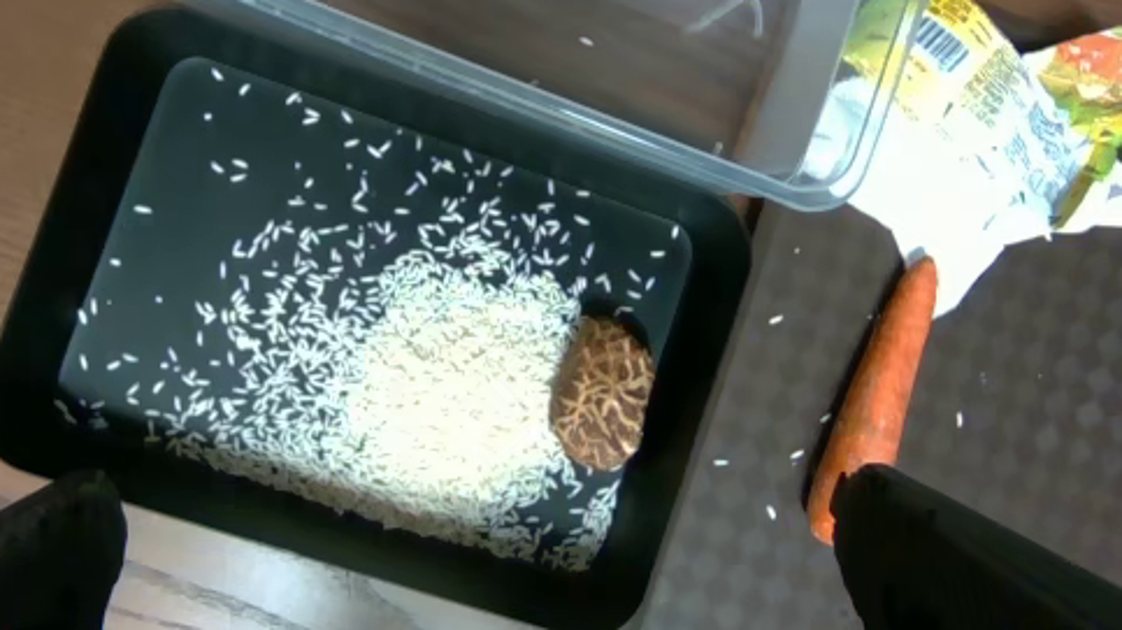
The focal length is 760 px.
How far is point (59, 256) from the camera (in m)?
0.304
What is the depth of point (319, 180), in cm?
33.1
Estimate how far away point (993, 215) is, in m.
0.341
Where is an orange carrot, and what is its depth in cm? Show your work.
Location: (876, 403)
Opposite edges: (825, 543), (933, 266)
Size in the image = √((933 - 825)² + (543 - 266)²) = 297 px
Physical size ≈ 13.6 cm
Distance from the camera = focal length × physical size / size in the image = 760 × 13.6 / 297 = 34.8 cm
